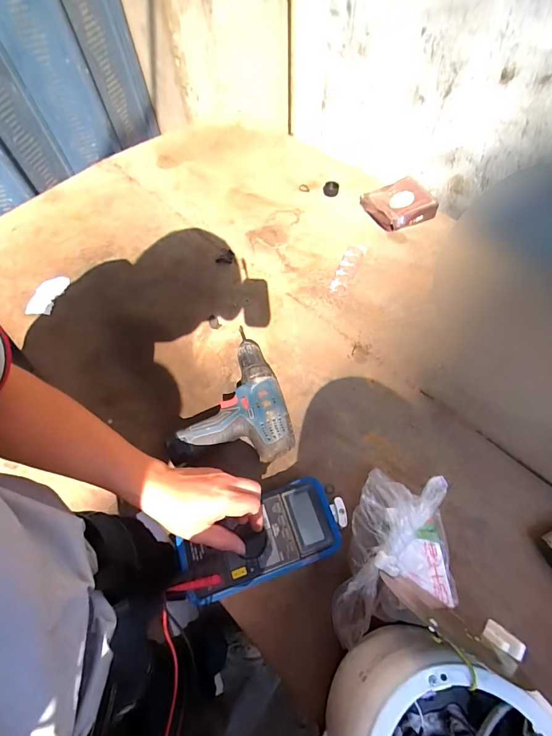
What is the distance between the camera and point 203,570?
1.366ft

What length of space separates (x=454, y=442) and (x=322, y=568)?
0.261 meters

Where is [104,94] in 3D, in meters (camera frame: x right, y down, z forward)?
(-0.528, -0.841, 1.108)

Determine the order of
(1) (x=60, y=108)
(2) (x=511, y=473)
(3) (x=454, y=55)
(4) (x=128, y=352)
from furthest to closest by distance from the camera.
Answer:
(1) (x=60, y=108) → (3) (x=454, y=55) → (4) (x=128, y=352) → (2) (x=511, y=473)

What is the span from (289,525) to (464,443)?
0.285 metres

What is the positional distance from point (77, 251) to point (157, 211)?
18.9 centimetres

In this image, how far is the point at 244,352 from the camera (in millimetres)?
571

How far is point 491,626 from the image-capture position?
0.364 m

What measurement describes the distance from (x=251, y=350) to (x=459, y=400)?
1.098 ft

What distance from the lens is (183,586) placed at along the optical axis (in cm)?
41.1

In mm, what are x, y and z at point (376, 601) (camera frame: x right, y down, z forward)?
(117, 272, 420)

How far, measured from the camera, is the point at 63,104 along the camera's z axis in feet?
3.455

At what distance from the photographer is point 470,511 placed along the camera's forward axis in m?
0.489

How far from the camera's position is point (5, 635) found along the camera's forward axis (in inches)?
9.45

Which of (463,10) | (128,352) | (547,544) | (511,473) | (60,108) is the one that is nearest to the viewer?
(547,544)

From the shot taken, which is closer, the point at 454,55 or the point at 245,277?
the point at 245,277

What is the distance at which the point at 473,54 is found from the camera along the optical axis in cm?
80.3

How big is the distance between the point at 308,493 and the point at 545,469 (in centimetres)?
33.6

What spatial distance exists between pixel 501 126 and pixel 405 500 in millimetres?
967

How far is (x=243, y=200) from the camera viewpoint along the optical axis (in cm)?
81.3

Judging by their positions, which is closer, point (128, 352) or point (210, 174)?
point (128, 352)

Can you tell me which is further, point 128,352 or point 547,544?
point 128,352

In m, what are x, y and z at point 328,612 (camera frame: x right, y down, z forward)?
(0.064, 0.296, 0.437)
